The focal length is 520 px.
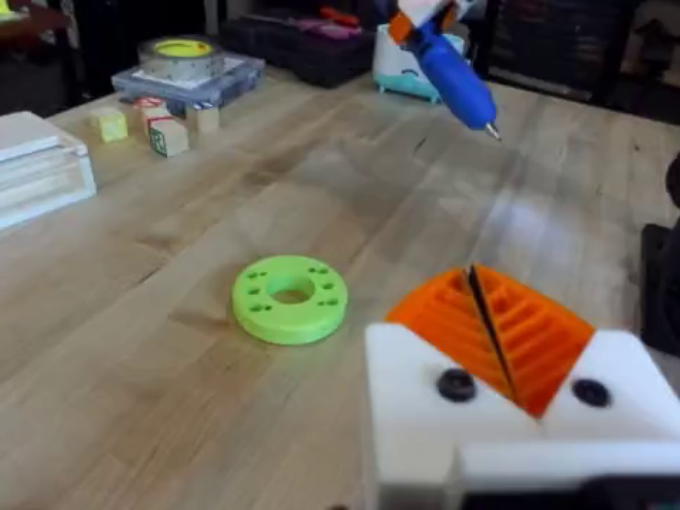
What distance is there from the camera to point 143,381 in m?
0.34

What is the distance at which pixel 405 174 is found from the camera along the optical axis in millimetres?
610

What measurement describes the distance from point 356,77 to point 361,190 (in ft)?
1.25

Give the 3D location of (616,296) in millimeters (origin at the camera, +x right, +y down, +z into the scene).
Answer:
(248, 37, 459)

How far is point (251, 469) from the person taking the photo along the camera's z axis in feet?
0.97

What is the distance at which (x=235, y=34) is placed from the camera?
0.85 metres

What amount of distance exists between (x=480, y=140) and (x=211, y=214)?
0.40m

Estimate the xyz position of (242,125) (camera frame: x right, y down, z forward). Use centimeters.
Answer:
(-12.7, -17.0, 68.0)

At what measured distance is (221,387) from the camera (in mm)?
342

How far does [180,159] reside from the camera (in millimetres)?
589

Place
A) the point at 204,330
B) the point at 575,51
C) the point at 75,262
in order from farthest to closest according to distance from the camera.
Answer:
the point at 575,51 > the point at 75,262 > the point at 204,330

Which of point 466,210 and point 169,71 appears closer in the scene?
point 466,210

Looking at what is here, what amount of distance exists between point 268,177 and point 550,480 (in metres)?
0.52

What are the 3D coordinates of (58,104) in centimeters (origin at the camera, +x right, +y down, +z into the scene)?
(-150.4, -80.7, 278.0)

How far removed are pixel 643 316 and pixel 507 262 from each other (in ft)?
0.39

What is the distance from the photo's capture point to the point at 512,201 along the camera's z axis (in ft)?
1.90

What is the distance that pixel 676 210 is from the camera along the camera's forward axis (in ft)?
1.97

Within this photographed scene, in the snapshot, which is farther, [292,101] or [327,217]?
[292,101]

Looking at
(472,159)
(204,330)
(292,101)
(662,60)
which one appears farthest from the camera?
(662,60)

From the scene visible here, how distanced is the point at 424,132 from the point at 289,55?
26.6cm

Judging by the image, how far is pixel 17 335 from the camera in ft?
1.19

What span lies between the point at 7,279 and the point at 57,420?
0.502 feet
